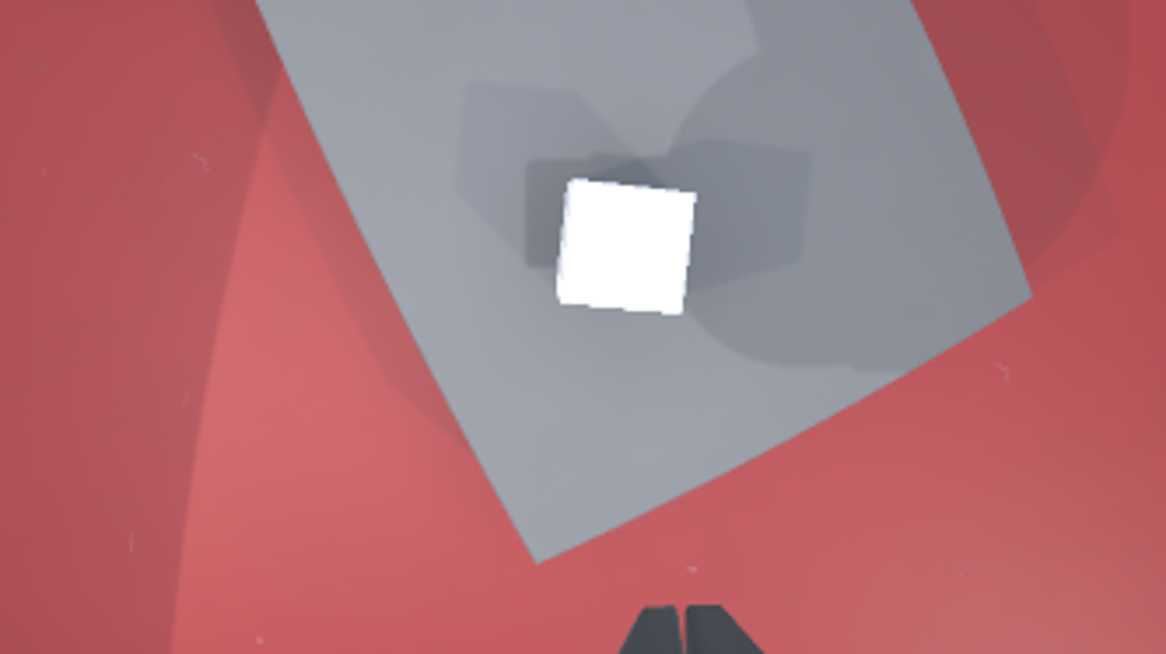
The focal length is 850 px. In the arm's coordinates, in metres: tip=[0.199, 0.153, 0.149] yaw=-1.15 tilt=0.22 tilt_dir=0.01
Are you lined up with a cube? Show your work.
Cube: pixel (625, 246)
Going straight down, the gripper lands at: (581, 368)
Offset right in the image ≈ 0.010 m
Offset up in the image ≈ 0.038 m
Image right, in the arm's axes = (cos(yaw), sin(yaw)) = (cos(-1.15), sin(-1.15)) = (0.408, -0.913)
Image up, in the arm's axes = (-sin(yaw), cos(yaw)) = (0.913, 0.408)
Move = offset right × image right + offset up × image up = 0.010 × (0.408, -0.913) + 0.038 × (0.913, 0.408) = (0.039, 0.006) m
Target = tip + move = (0.199, 0.153) + (0.039, 0.006) = (0.238, 0.159) m
Distance to move = √(0.039² + 0.006²) = 0.039 m
Lined up (within 0.02 m)? 0.039 ≥ 0.02, so no
